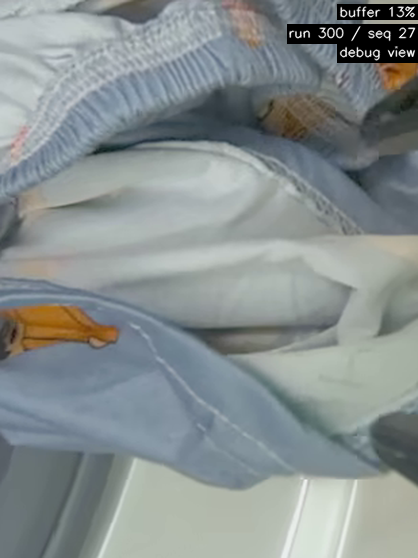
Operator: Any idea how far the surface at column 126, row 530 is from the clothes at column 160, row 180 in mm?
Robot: 90 millimeters
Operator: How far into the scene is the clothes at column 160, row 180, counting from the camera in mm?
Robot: 150 millimeters
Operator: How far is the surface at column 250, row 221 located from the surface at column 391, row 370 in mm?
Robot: 44 millimeters
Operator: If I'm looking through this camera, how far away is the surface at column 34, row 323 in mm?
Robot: 150 millimeters
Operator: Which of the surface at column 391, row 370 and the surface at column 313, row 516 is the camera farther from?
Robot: the surface at column 313, row 516
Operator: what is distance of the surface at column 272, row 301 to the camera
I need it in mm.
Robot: 138 millimeters
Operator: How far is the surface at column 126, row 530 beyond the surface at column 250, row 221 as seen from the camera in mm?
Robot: 27 millimeters
